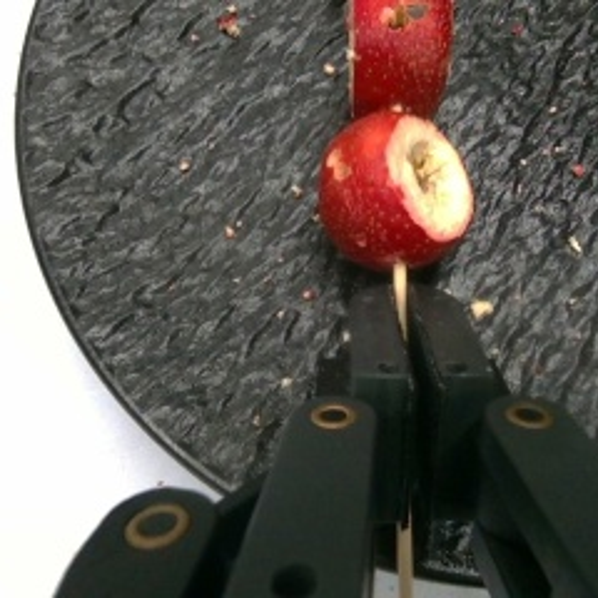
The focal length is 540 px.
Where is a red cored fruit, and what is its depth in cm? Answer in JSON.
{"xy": [397, 190], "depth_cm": 8.7}
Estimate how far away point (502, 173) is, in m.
0.128
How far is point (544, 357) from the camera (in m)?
0.115
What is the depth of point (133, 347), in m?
0.105
